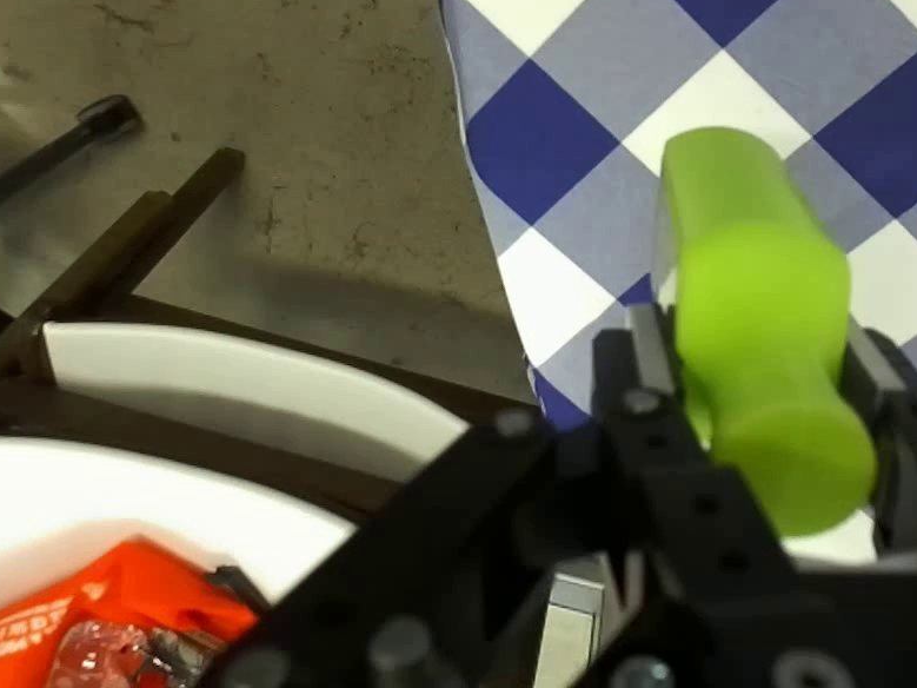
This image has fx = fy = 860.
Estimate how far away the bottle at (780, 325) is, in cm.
14.8
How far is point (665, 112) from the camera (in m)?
0.28
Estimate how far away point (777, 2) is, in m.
0.26
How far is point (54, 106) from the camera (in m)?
1.11
